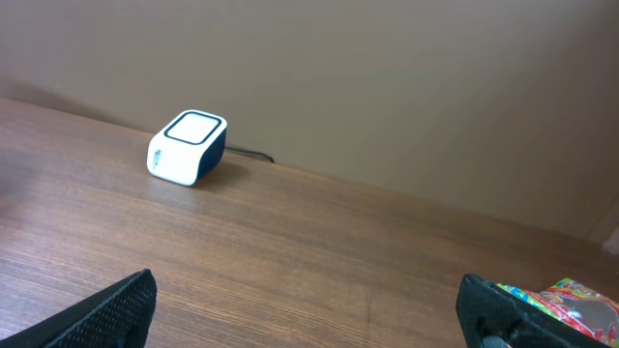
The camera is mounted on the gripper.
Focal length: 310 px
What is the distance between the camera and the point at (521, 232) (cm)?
59.6 centimeters from the camera.

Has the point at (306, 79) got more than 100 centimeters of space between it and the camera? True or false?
False

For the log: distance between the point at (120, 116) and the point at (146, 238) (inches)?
~15.9 inches

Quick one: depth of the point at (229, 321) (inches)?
It's about 11.6 inches away.

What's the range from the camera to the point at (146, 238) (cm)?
I'd estimate 37.3 centimeters.

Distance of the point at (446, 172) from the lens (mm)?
594 millimeters, roughly.

